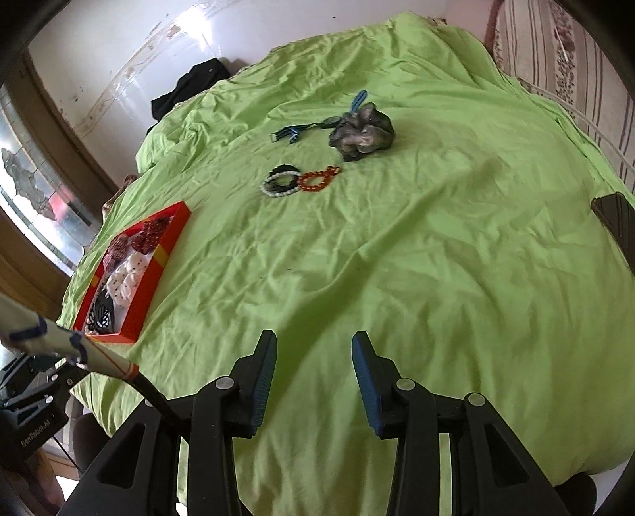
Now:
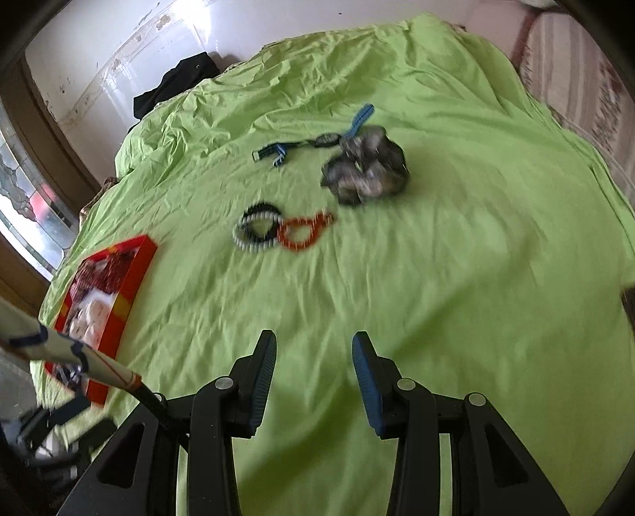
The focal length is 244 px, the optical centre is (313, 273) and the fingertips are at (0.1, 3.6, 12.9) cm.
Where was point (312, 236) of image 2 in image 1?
[325, 181]
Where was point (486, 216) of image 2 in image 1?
[457, 154]
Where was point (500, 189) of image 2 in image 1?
[470, 138]
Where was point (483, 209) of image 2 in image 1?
[454, 150]
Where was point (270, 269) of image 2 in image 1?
[294, 205]
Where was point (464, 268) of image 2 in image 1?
[439, 183]
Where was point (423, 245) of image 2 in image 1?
[408, 174]
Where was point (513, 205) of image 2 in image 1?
[480, 146]
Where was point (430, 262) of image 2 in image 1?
[413, 183]
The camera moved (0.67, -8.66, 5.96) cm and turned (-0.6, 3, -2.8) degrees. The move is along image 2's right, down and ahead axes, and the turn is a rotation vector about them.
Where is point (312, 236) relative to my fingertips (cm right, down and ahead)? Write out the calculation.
Same point in image 1: (325, 181)
Lens distortion: too large to triangulate
Depth ≈ 24.3 cm
Right of the camera = (x − centre x) × depth ÷ focal length = (312 − 313) × 24.3 ÷ 244 = -0.1 cm
Down from the camera = (y − centre y) × depth ÷ focal length = (236 − 273) × 24.3 ÷ 244 = -3.7 cm
From the fingertips = (right, down, depth) − fingertips = (-0.1, -3.7, 24.3) − (0.1, 3.6, 12.9) = (-0.2, -7.3, 11.4) cm
Between the fingers? no
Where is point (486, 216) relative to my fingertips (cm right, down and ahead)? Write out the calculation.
Same point in image 1: (457, 154)
Lens distortion: too large to triangulate
Depth ≈ 18.3 cm
Right of the camera ≈ 16.3 cm
Down from the camera ≈ -5.4 cm
From the fingertips = (right, down, depth) − fingertips = (16.3, -5.4, 18.3) − (0.1, 3.6, 12.9) = (16.2, -9.0, 5.4) cm
Between the fingers? no
